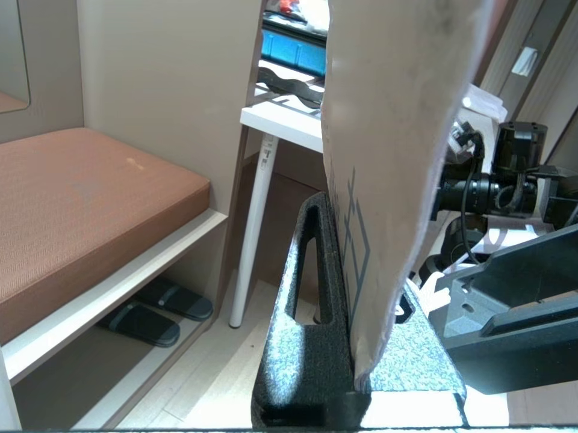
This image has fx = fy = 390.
Which one is farther, camera-wise: the spot at (61, 27) or the spot at (90, 261)?

I think the spot at (61, 27).

Camera distance of the spot at (135, 141), in millimeters?

The camera is 1087 mm from the spot at (135, 141).

how far away is the spot at (574, 231) from the camera in this shot
(in millimeters)

Somewhere near 240 mm.

how far between the spot at (146, 147) and the spot at (61, 27)
(in millimeters)

The distance is about 342 mm.

What is the distance between the camera and the spot at (67, 110), in millimeters?

About 1075 mm from the camera.

